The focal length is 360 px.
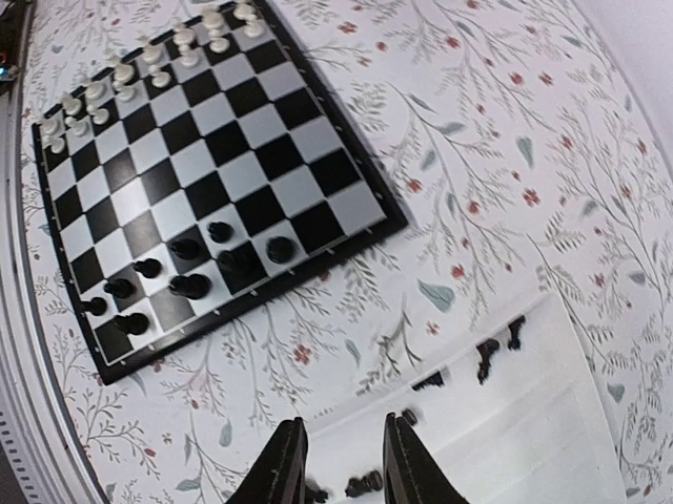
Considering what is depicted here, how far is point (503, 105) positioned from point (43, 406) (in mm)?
537

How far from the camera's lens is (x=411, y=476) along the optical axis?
6.3 cm

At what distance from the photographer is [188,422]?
25.4 centimetres

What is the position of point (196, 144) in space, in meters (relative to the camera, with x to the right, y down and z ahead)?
(-0.115, -0.085, 0.267)

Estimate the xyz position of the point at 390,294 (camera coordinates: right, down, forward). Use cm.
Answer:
(4.0, 3.4, 27.2)

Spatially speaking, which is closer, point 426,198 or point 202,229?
point 202,229

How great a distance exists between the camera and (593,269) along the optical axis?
0.279 m

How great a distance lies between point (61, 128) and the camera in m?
0.267

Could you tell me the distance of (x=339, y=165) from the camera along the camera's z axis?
0.267 meters

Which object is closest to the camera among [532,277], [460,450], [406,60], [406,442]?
[406,442]

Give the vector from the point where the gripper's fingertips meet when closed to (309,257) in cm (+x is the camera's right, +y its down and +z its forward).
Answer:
(-2.2, -4.6, 16.4)

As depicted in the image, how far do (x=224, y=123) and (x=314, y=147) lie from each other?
0.078 meters

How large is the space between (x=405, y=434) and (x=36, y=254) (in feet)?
1.208

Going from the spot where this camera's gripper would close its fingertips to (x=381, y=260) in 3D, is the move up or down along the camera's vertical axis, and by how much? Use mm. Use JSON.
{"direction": "up", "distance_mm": 44}

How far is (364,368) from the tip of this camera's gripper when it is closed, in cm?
17.6

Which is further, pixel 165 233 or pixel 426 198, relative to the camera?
pixel 426 198

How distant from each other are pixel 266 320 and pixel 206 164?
13.1 centimetres

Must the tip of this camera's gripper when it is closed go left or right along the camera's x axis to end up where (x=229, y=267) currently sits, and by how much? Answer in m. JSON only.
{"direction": "left", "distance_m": 0.080}

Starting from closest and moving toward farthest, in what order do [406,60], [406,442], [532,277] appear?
1. [406,442]
2. [532,277]
3. [406,60]

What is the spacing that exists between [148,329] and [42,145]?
0.739ft

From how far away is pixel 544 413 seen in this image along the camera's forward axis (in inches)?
10.15

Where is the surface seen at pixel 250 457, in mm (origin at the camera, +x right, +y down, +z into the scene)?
(-71, 168, 251)

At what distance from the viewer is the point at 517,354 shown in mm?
265

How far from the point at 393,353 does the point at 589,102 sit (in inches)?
13.25

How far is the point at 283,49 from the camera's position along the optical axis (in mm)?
281

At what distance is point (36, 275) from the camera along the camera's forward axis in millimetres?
264
